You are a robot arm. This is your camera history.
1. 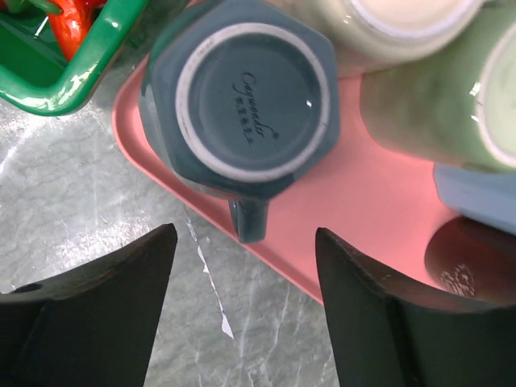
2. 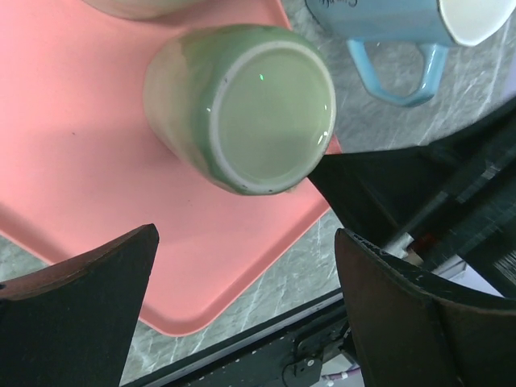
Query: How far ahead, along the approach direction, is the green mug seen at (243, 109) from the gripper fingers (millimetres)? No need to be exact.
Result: 30 mm
